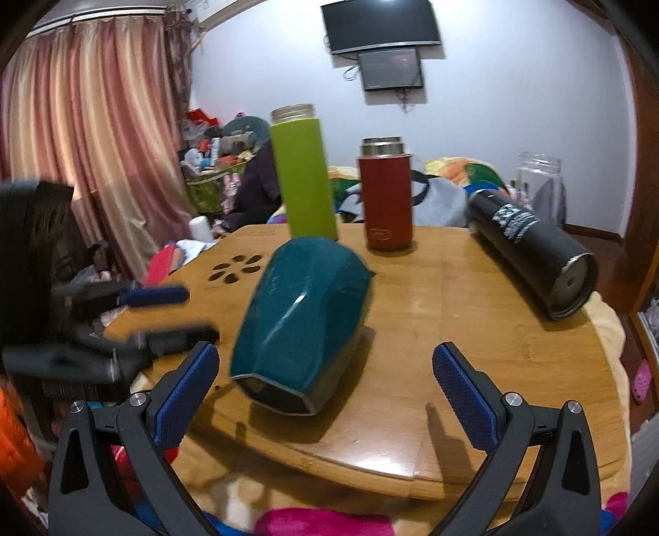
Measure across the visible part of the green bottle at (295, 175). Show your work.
Real span: about 6.1 cm
Opposite edges: (277, 179), (327, 170)
Apparent span = sqrt((327 - 277)^2 + (179 - 170)^2) = 51 px
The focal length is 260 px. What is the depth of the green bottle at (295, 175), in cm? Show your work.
Distance from the camera = focal length * real span / apparent span = 260 * 6.1 / 51 = 31.1 cm
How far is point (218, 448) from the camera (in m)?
0.17
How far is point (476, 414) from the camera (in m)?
0.07
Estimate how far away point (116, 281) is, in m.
0.15
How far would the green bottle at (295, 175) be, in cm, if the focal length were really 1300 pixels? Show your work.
Distance from the camera = focal length * real span / apparent span = 1300 * 6.1 / 51 = 155.5 cm
